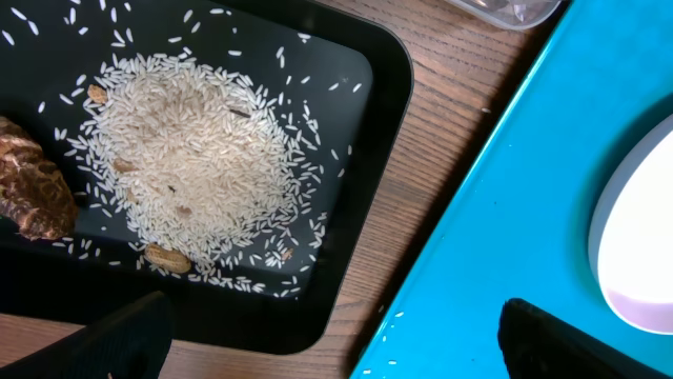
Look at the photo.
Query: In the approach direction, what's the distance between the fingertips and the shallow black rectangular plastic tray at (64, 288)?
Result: 3.2 inches
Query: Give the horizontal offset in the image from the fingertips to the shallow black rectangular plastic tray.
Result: 6.3 inches to the left
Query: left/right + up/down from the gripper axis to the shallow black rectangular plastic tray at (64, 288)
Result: 6.3 inches to the left, 2.7 inches down
